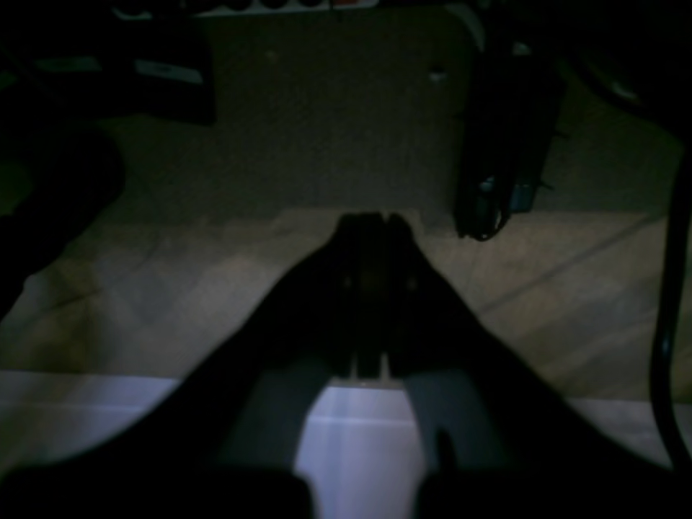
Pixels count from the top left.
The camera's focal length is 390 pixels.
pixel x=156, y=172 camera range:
70.3 cm
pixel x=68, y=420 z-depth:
105.6 cm
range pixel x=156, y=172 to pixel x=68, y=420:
78.6 cm
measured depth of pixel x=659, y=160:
59.2 cm
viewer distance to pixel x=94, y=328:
102.9 cm
